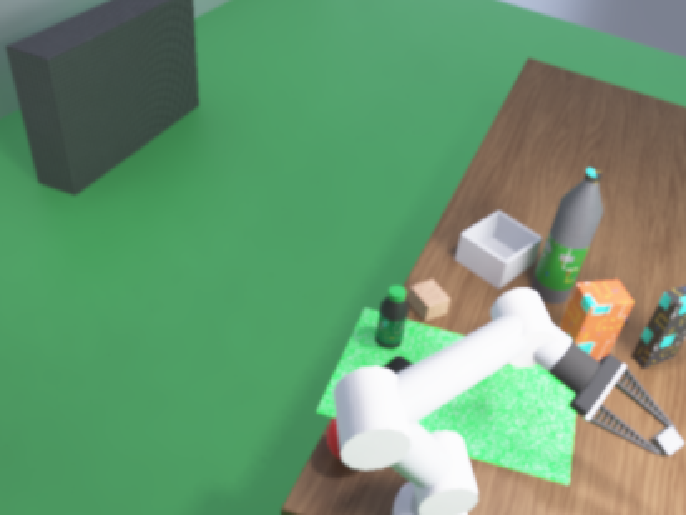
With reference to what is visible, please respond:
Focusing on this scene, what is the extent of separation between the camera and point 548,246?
1383 millimetres

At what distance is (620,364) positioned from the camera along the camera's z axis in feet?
3.353

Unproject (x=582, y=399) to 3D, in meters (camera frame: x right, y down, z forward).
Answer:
(0.360, 0.216, 1.006)

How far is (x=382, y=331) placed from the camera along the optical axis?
4.213 feet

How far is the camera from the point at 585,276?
1.525 metres

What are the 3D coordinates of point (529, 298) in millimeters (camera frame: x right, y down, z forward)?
(289, 63, 1057)

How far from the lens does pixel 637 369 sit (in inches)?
51.75

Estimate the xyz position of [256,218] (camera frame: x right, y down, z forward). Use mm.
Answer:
(-338, -155, 2916)

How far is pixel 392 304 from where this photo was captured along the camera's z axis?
4.091 ft

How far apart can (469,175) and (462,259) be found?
14.51 inches

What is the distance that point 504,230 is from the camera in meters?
1.565

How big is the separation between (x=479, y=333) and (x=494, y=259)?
0.482m

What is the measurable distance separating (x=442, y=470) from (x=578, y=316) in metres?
0.478

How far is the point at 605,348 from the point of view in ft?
4.230

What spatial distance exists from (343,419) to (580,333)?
23.74 inches

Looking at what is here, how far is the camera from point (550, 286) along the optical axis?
1.417 meters
